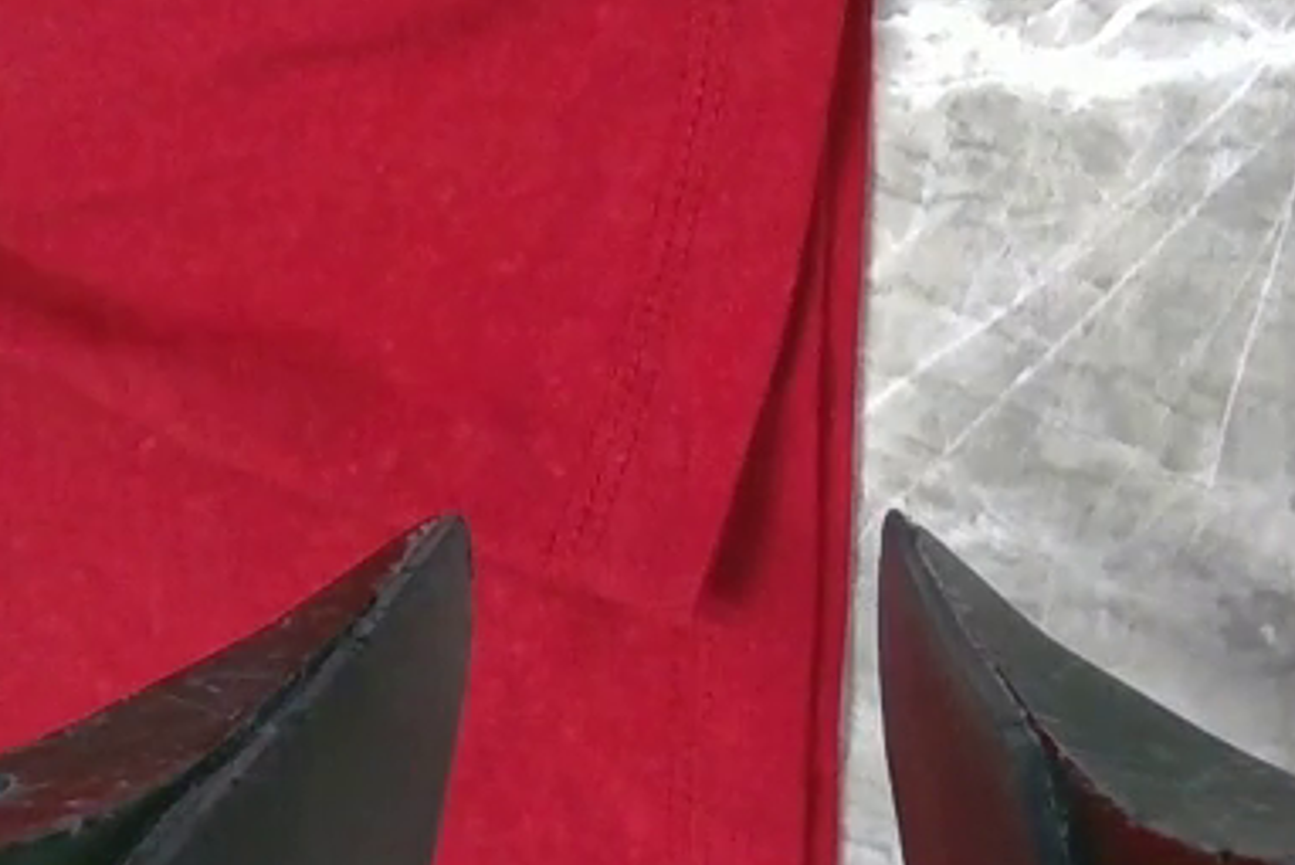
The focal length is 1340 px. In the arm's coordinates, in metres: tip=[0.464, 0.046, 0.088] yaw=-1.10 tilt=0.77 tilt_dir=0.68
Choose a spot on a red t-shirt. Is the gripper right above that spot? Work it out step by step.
Red t-shirt: pixel (171, 171)
Spot straight below the gripper: (775, 449)
Offset right in the picture ≈ -0.106 m
Offset up in the picture ≈ 0.046 m
Picture right, in the arm's axes = (cos(yaw), sin(yaw)) = (cos(-1.10), sin(-1.10)) = (0.454, -0.891)
Picture up, in the arm's axes = (-sin(yaw), cos(yaw)) = (0.891, 0.454)
Move = offset right * picture right + offset up * picture up = -0.106 * (0.454, -0.891) + 0.046 * (0.891, 0.454) = (-0.007, 0.115) m
New position = tip + move = (0.464, 0.046) + (-0.007, 0.115) = (0.457, 0.161) m
Distance to move = sqrt((-0.007)^2 + 0.115^2) = 0.115 m
Lined up (within 0.02 m)? 0.115 >= 0.02, so no
